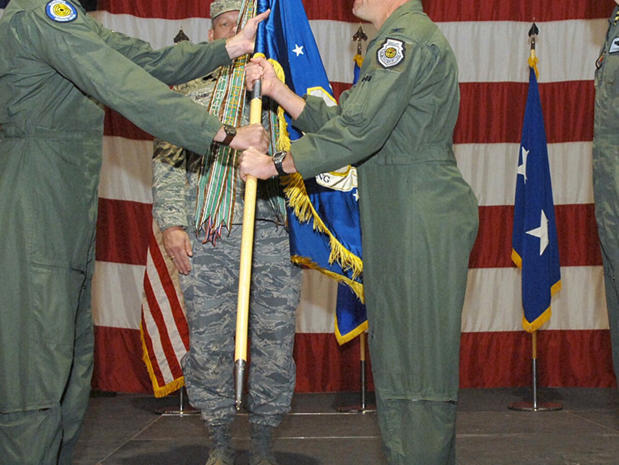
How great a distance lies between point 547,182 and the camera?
554cm

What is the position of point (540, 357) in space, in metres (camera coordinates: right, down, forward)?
(1.43, 0.77, 6.04)

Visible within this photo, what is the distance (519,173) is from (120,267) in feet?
8.02

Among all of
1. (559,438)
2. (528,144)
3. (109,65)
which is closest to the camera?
(109,65)

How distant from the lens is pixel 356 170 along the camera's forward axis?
10.3ft

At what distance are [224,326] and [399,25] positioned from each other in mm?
1411

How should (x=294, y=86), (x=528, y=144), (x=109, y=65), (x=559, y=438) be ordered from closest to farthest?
(x=109, y=65) → (x=294, y=86) → (x=559, y=438) → (x=528, y=144)

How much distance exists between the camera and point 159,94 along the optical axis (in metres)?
2.66

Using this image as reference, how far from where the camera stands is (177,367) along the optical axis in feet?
17.6

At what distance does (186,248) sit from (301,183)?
24.2 inches

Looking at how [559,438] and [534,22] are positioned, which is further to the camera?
[534,22]

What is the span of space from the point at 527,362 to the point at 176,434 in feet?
7.97

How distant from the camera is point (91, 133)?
9.45 feet

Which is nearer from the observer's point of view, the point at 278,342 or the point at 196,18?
the point at 278,342

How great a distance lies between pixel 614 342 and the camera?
9.76ft

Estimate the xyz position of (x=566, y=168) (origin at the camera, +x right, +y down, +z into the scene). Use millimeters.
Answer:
(1605, -399, 6022)

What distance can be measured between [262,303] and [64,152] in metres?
1.10

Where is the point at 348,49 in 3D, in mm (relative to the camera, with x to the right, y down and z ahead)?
(240, -1136, 6029)

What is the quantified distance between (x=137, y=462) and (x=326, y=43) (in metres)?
3.04

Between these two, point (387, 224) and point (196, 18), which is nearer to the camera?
point (387, 224)

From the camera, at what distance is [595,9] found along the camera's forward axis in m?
6.01

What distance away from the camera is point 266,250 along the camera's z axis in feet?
11.9

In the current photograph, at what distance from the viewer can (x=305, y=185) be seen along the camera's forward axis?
329 cm
